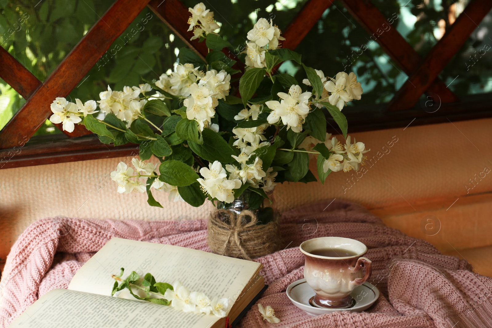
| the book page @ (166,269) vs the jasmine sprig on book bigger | the book page |
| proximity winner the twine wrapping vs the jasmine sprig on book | the jasmine sprig on book |
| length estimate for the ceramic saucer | 0.112 meters |
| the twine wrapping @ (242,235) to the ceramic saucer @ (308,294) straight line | 0.124 meters |
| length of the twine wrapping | 0.100 meters |
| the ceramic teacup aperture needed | 0.084 meters |
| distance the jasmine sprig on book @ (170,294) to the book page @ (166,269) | 0.085 meters |
